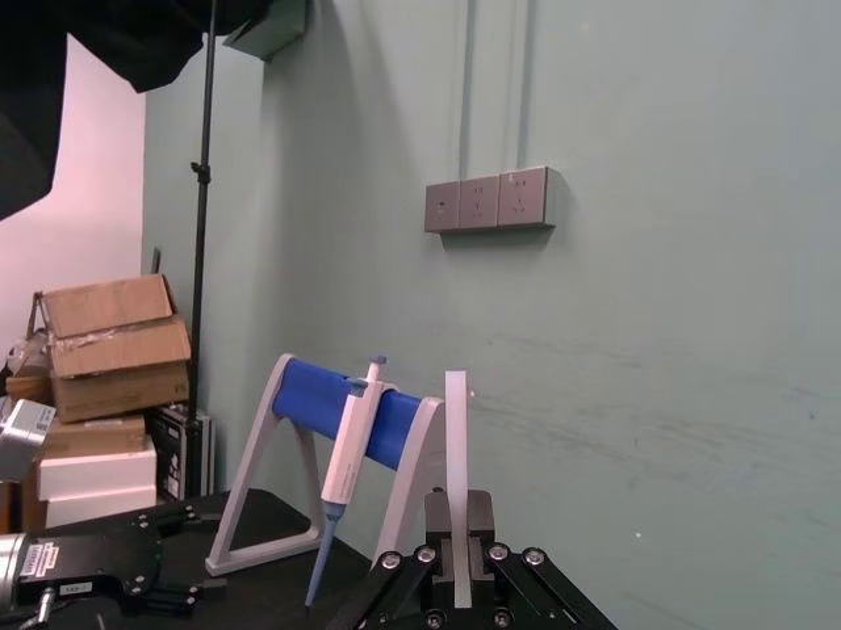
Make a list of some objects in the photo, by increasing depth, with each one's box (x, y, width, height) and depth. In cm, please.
white pipette: [305, 357, 83, 253]; 49.1 cm
black cloth: [50, 490, 319, 140]; 59.5 cm
wall power socket: [498, 167, 62, 60]; 79.0 cm
wall power socket: [459, 176, 40, 54]; 86.1 cm
black cloth: [0, 0, 269, 220]; 108.5 cm
white box: [38, 440, 118, 60]; 150.7 cm
white box: [46, 486, 110, 42]; 151.4 cm
cardboard box: [41, 416, 105, 43]; 162.4 cm
cardboard box: [33, 274, 158, 149]; 165.7 cm

